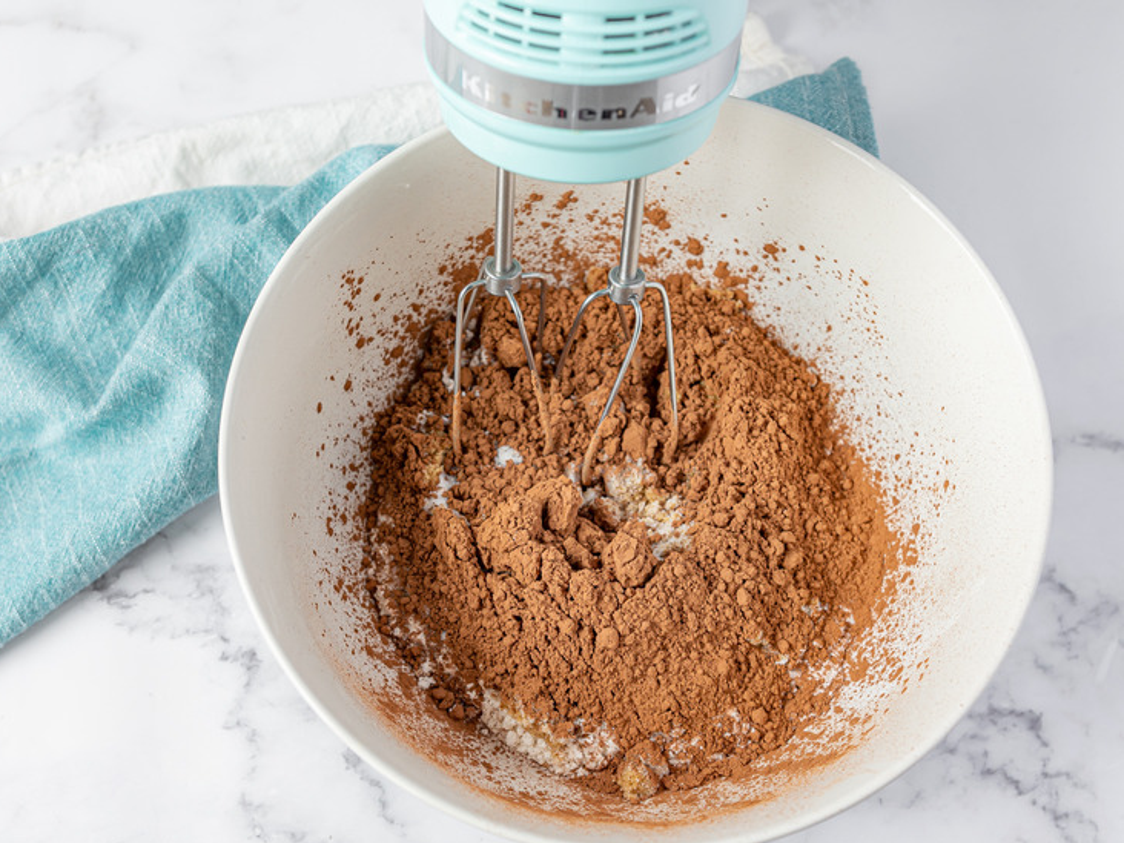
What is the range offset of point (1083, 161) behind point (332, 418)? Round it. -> around 4 in
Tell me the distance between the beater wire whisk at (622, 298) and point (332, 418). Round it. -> around 4 in
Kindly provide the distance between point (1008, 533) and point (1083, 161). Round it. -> around 8 in
